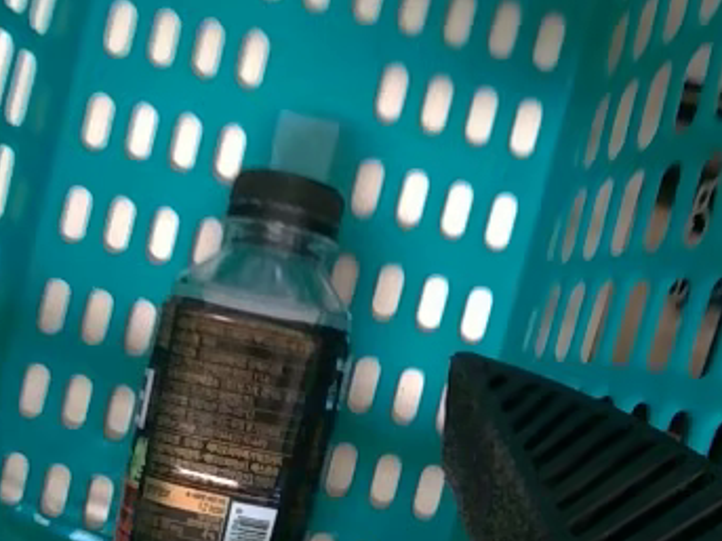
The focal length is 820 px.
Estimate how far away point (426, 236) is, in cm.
30.6
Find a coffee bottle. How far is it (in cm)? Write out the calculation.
Position in the image: (228, 462)
Edge pixels: (142, 396), (326, 439)
Apparent size = √((326 − 142)² + (439 − 396)²) = 189 px
Real size ≈ 6.0 cm
Distance = focal length × real size ÷ apparent size = 820 × 6.0 ÷ 189 = 26.0 cm
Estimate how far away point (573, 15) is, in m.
0.295
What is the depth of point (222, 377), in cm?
24.8
